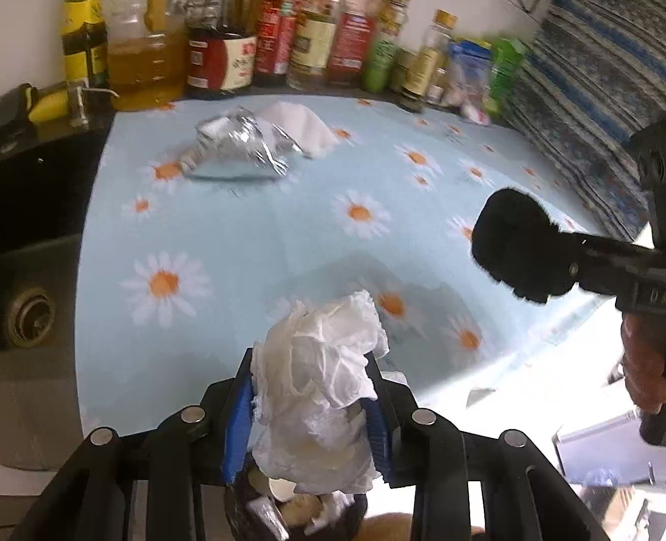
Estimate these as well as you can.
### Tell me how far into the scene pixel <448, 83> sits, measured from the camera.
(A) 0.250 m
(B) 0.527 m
(B)

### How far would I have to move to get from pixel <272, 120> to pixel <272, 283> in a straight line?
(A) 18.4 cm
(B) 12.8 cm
(A)

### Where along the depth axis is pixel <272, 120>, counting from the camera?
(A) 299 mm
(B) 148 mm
(A)

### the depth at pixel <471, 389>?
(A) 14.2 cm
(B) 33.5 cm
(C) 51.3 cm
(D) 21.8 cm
(D)

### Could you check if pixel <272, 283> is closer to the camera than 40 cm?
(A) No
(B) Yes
(B)

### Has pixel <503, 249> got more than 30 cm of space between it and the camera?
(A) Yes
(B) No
(B)

